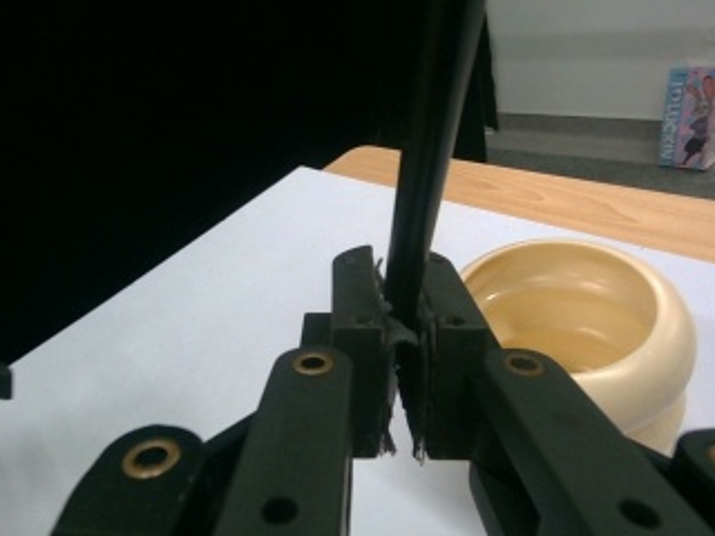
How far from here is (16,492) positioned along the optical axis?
1.069 ft

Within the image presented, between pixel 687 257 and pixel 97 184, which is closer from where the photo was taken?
pixel 687 257

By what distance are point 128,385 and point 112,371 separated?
0.095ft

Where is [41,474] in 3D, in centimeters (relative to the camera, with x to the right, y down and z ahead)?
(-22.2, 14.5, 33.2)

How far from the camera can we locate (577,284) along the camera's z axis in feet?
0.771

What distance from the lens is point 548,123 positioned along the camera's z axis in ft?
5.644

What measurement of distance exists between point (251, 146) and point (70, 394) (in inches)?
28.32

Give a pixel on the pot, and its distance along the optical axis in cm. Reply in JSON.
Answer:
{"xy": [588, 324], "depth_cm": 24.5}

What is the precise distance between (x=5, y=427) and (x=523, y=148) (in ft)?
5.734

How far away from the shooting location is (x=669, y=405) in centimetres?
17.6

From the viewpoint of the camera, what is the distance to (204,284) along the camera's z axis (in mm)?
460

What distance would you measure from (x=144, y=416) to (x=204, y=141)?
2.277ft

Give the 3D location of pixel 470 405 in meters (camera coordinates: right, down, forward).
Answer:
(0.019, 0.023, 0.081)

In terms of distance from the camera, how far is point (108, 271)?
0.851 meters

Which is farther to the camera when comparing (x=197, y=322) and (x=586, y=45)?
(x=586, y=45)

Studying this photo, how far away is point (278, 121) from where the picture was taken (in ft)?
3.445

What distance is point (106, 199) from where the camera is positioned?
0.820 meters

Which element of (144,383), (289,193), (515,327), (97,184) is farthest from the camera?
(97,184)
